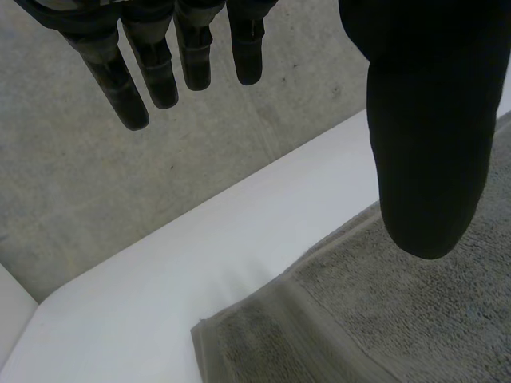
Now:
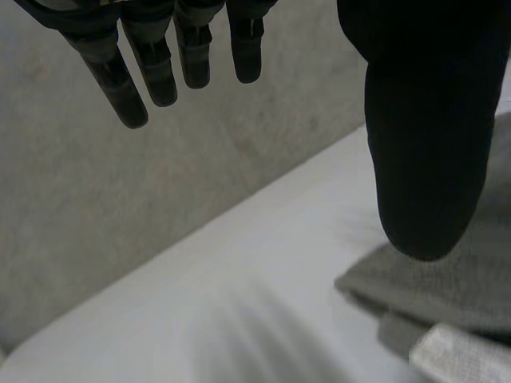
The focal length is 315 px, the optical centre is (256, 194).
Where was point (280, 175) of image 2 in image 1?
[300, 144]
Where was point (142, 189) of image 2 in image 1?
[165, 151]
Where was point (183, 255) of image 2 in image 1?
[203, 217]
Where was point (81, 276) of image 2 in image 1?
[105, 233]
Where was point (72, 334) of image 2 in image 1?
[99, 285]
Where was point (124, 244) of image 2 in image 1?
[146, 205]
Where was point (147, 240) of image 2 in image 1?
[168, 202]
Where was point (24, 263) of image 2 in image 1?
[53, 218]
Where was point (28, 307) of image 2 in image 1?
[57, 260]
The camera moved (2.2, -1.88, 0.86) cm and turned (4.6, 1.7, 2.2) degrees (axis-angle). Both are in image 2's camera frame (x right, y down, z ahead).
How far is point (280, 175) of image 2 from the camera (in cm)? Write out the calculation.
In image 1: (300, 144)
Lens distortion: small
Corrected for the turn = (300, 144) rotated by (-4.6, -1.7, -2.2) degrees = (289, 168)
Parallax in x = 289 - 280 = 9 px, too small to triangulate
Estimated depth ≈ 74.2 cm
